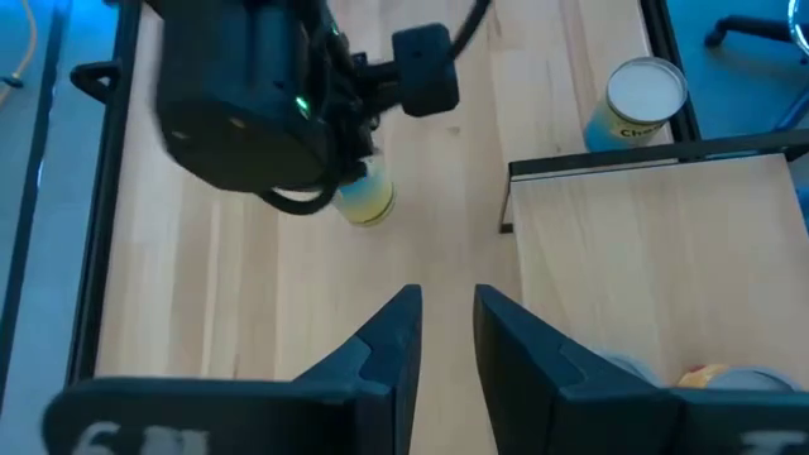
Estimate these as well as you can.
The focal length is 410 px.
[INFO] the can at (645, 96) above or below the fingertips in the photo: Above
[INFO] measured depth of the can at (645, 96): 37.9 cm
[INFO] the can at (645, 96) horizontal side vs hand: Right
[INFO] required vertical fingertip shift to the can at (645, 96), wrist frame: Up: 4.5 cm
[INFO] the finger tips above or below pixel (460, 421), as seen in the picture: Above
